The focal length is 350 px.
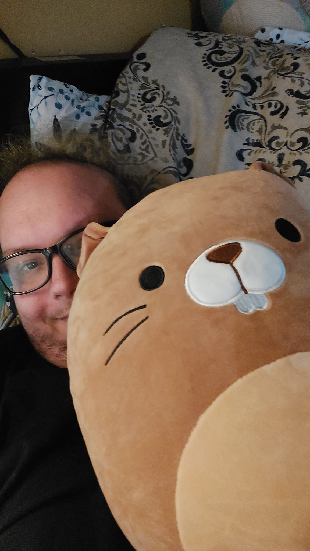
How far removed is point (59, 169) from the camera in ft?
2.93

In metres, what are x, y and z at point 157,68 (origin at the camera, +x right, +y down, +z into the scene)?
(0.01, -0.62, 1.05)

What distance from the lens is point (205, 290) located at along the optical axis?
1.04 ft

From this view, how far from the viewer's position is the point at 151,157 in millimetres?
989

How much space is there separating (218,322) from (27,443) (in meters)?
0.56

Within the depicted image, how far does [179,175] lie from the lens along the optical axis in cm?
102

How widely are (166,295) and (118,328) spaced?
0.19 feet

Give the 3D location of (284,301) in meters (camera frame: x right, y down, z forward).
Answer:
(0.11, 0.02, 0.31)

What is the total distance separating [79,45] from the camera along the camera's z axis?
4.18 feet

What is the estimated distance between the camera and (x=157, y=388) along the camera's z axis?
0.98 ft

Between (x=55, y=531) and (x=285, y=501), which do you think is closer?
(x=285, y=501)

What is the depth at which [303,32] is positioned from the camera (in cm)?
125

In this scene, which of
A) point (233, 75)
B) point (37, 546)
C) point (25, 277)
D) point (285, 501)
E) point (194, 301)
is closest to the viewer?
point (285, 501)

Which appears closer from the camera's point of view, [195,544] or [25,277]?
[195,544]

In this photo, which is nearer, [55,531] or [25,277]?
[55,531]

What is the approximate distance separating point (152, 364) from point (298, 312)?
13cm

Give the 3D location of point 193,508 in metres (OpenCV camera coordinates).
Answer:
(0.03, 0.18, 0.28)

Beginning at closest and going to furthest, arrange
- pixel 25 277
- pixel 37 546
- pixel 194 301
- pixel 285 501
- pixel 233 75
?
pixel 285 501 → pixel 194 301 → pixel 37 546 → pixel 25 277 → pixel 233 75

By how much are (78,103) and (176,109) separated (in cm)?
31

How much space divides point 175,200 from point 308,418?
10.0 inches

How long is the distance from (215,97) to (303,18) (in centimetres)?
58

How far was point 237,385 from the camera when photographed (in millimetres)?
278

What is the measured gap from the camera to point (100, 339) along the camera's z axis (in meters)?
0.35
